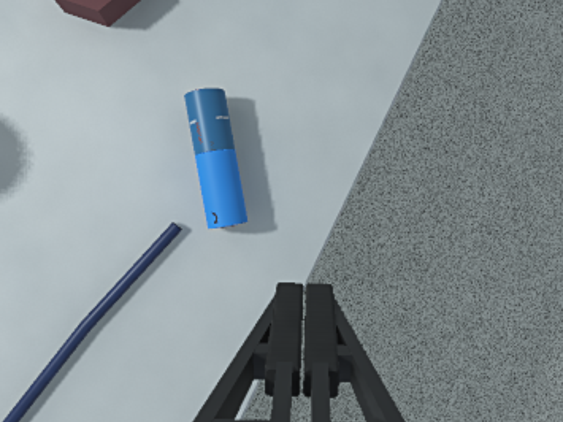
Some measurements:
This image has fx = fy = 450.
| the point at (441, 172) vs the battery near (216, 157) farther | point at (441, 172) |
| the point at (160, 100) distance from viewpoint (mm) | 245 |
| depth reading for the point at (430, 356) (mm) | 940 |
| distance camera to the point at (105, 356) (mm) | 243 |
